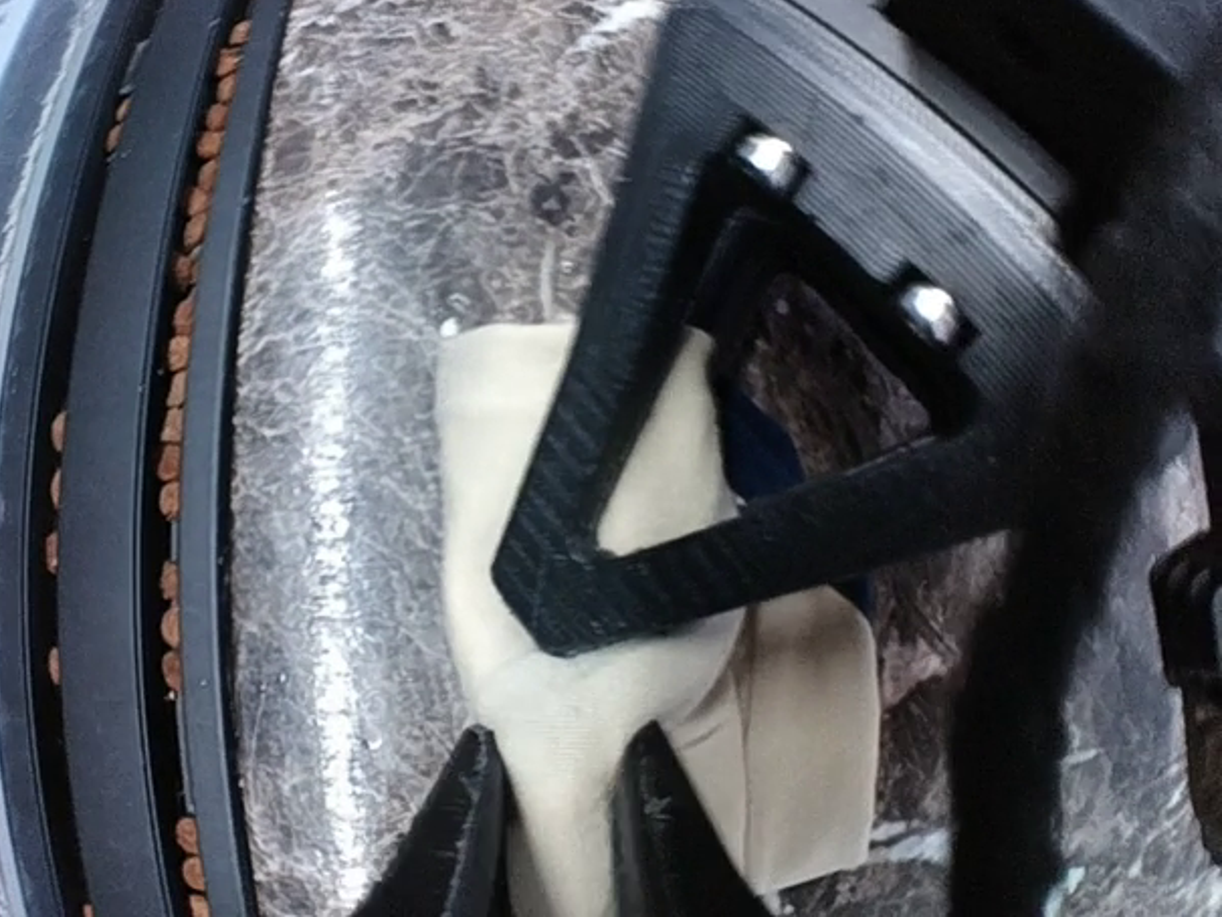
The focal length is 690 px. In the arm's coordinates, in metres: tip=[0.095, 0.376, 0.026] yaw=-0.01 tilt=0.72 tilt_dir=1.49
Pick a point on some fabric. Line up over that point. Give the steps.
Fabric: at (762, 695)
Spot straight below the gripper: (553, 760)
Error right in the image ≈ 0.034 m
Error up in the image ≈ 0.011 m
Image right, in the arm's axes = (cos(yaw), sin(yaw)) = (cos(-0.01), sin(-0.01)) = (1.000, -0.010)
Image up, in the arm's axes = (-sin(yaw), cos(yaw)) = (0.010, 1.000)
Move = error right · image right + error up · image up = 0.034 · (1.000, -0.010) + 0.011 · (0.010, 1.000) = (0.034, 0.011) m
Target = tip + move = (0.095, 0.376) + (0.034, 0.011) = (0.129, 0.387) m
Length of the move = √(0.034² + 0.011²) = 0.036 m
Lined up already (within 0.02 m)? 0.036 ≥ 0.02, so no
